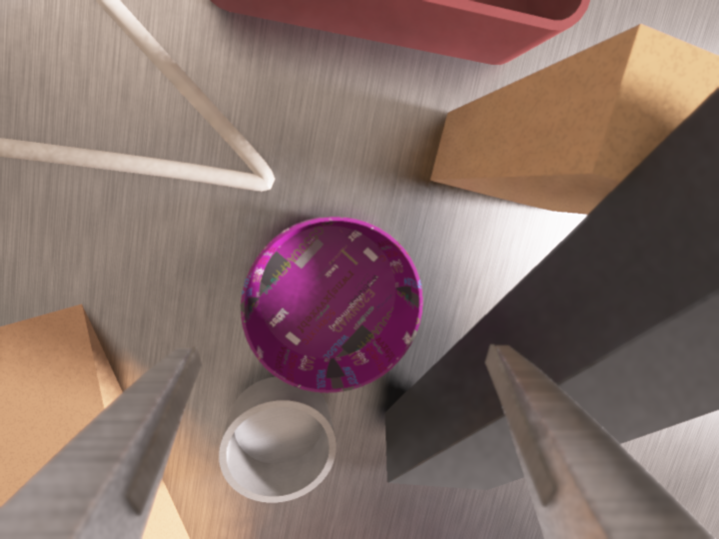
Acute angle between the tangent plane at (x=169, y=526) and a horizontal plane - 90 deg
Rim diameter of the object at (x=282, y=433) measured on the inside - 1.8 inches
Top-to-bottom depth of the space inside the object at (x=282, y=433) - 0.8 inches
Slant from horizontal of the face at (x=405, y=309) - 78 deg
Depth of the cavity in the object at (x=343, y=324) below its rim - 0.9 inches
